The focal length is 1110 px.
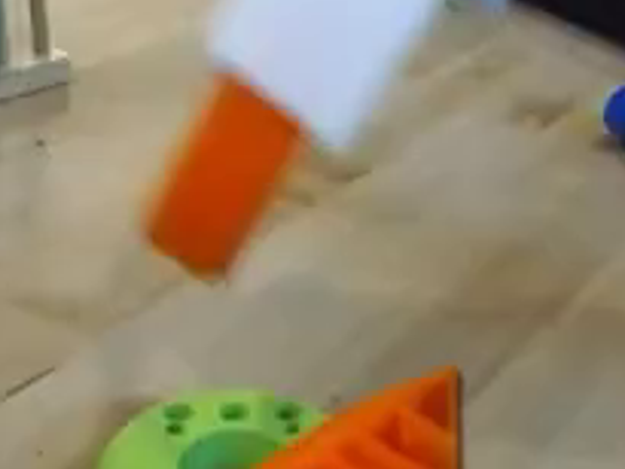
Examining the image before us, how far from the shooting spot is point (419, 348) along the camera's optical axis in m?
0.473

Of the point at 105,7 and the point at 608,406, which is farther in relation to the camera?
the point at 105,7

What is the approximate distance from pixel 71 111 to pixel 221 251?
38.8 cm

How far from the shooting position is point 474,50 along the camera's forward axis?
776mm

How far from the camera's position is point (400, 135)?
0.646 m

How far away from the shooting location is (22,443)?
0.402 metres

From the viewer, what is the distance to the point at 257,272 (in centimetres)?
51.0

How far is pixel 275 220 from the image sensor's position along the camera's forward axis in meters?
0.551

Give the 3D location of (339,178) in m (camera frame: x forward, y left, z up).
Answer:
(0.595, -0.016, 0.029)

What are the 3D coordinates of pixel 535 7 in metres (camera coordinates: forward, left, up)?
(0.862, -0.172, 0.174)

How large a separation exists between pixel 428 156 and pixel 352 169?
0.160 ft

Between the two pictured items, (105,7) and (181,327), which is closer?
(181,327)

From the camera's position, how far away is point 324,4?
25.2 centimetres

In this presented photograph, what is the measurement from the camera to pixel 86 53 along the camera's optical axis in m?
0.693

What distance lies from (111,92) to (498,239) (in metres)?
0.238

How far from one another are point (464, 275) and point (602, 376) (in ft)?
0.289

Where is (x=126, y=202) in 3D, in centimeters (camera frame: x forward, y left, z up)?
(55.0, 8.7, 1.4)

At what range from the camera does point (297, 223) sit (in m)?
0.550

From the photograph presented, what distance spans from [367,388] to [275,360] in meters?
0.039

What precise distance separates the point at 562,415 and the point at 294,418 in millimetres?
117
